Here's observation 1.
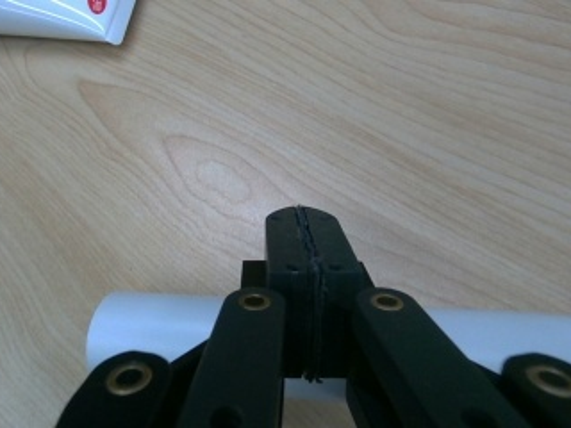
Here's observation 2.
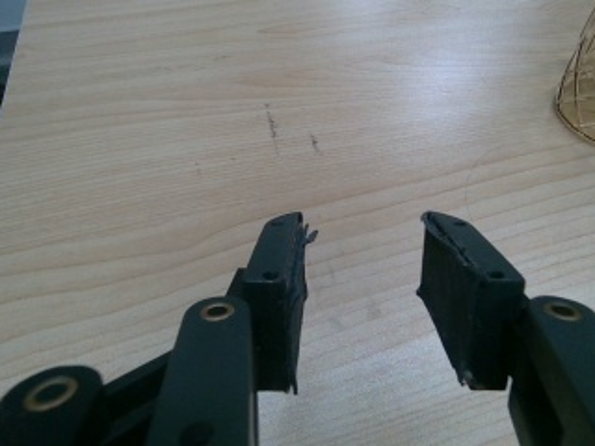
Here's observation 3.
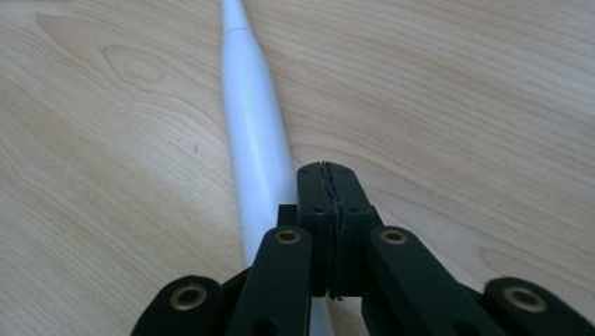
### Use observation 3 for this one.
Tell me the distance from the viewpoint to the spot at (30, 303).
I'd estimate 12.3 centimeters.

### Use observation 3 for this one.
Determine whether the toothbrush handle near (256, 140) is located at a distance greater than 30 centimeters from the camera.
No

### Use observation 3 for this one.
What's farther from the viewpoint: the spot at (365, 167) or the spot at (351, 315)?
Probably the spot at (365, 167).

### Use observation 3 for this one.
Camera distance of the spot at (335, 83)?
It's about 15.4 centimeters away.

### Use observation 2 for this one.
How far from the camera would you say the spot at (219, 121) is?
The spot at (219, 121) sits about 22.9 centimeters away.

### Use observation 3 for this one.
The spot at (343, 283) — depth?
Roughly 7.8 centimeters from the viewpoint.

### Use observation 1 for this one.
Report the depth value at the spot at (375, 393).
Somewhere near 6.7 centimeters.

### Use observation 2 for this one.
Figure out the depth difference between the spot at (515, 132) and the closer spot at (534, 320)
15.6 centimeters behind.

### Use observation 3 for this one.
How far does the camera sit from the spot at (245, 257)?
Close to 10.3 centimeters.

